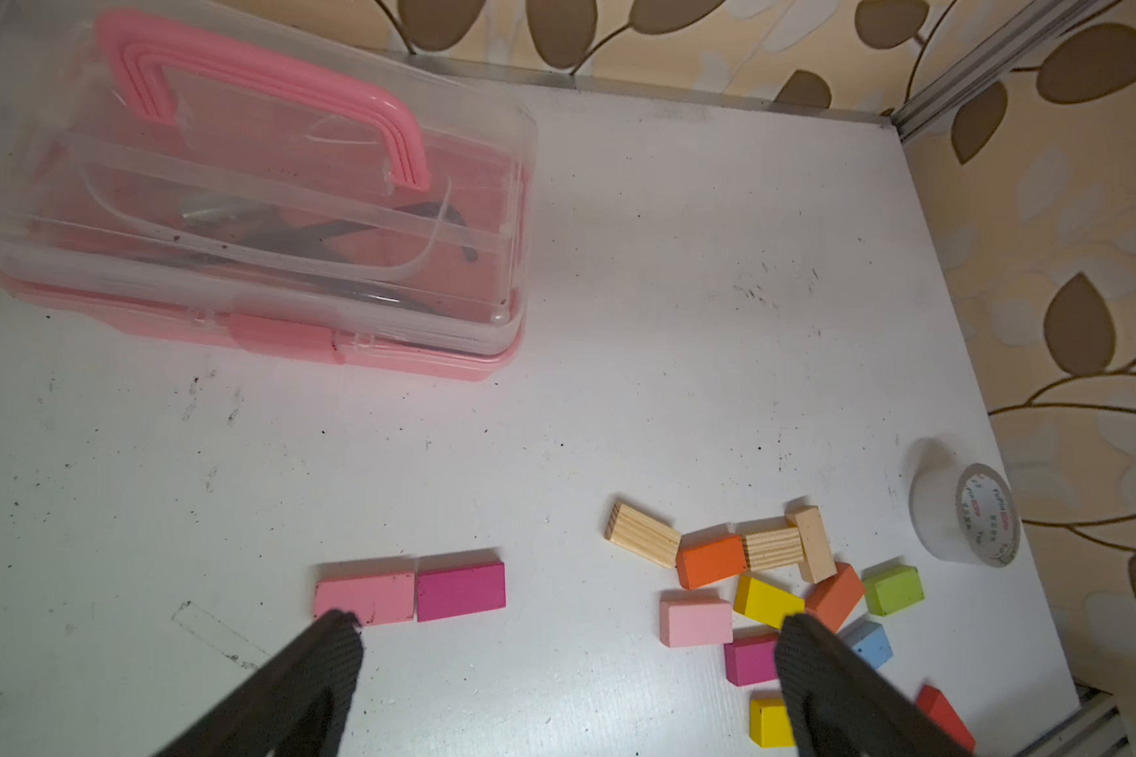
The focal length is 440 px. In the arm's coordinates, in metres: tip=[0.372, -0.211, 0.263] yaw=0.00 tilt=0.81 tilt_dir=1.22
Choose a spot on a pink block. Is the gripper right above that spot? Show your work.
Pink block: at (463, 590)
Going straight down, the gripper lands at: (456, 555)
Gap right in the image ≈ 0.004 m
Gap up in the image ≈ -0.021 m
Image right, in the arm's axes = (cos(yaw), sin(yaw)) = (cos(0.00), sin(0.00)) = (1.000, 0.000)
Image up, in the arm's axes = (-sin(yaw), cos(yaw)) = (0.000, 1.000)
Move = gap right × image right + gap up × image up = 0.004 × (1.000, 0.000) + (-0.021) × (0.000, 1.000) = (0.004, -0.021) m
Goal = tip + move = (0.372, -0.211) + (0.004, -0.021) = (0.376, -0.232) m
Distance to move = √(0.004² + (-0.021)²) = 0.021 m
Lined up (within 0.02 m)? 0.021 ≥ 0.02, so no
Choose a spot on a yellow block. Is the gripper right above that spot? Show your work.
Yellow block: at (765, 604)
Going straight down, the gripper lands at: (456, 555)
Gap right in the image ≈ 0.257 m
Gap up in the image ≈ -0.042 m
Image right, in the arm's axes = (cos(yaw), sin(yaw)) = (cos(0.00), sin(0.00)) = (1.000, 0.000)
Image up, in the arm's axes = (-sin(yaw), cos(yaw)) = (0.000, 1.000)
Move = gap right × image right + gap up × image up = 0.257 × (1.000, 0.000) + (-0.042) × (0.000, 1.000) = (0.257, -0.042) m
Goal = tip + move = (0.372, -0.211) + (0.257, -0.042) = (0.629, -0.253) m
Distance to move = √(0.257² + (-0.042)²) = 0.260 m
Lined up (within 0.02 m)? 0.260 ≥ 0.02, so no
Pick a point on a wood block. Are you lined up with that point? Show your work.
Wood block: at (640, 533)
Going straight down, the gripper lands at: (456, 555)
Gap right in the image ≈ 0.141 m
Gap up in the image ≈ 0.013 m
Image right, in the arm's axes = (cos(yaw), sin(yaw)) = (cos(0.00), sin(0.00)) = (1.000, 0.000)
Image up, in the arm's axes = (-sin(yaw), cos(yaw)) = (0.000, 1.000)
Move = gap right × image right + gap up × image up = 0.141 × (1.000, 0.000) + 0.013 × (0.000, 1.000) = (0.141, 0.013) m
Goal = tip + move = (0.372, -0.211) + (0.141, 0.013) = (0.513, -0.198) m
Distance to move = √(0.141² + 0.013²) = 0.142 m
Lined up (within 0.02 m)? 0.142 ≥ 0.02, so no
